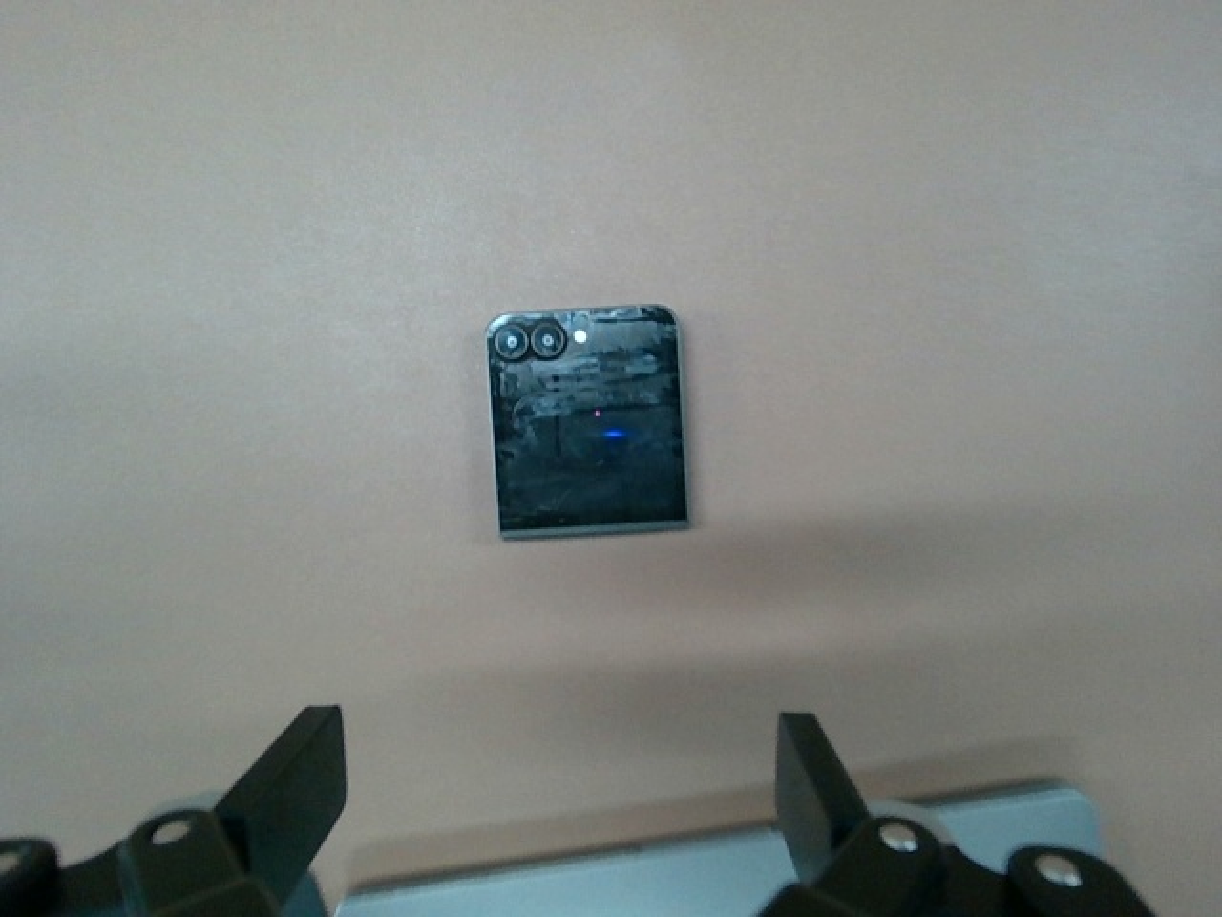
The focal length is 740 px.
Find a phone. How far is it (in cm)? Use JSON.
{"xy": [583, 381], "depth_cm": 27.2}
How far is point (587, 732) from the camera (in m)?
0.292
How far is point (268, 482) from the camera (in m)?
0.286
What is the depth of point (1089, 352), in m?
0.280
